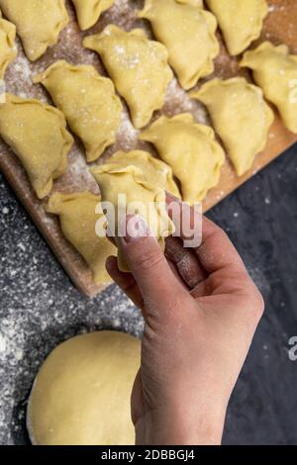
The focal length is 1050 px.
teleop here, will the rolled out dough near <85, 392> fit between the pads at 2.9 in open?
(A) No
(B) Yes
(A)

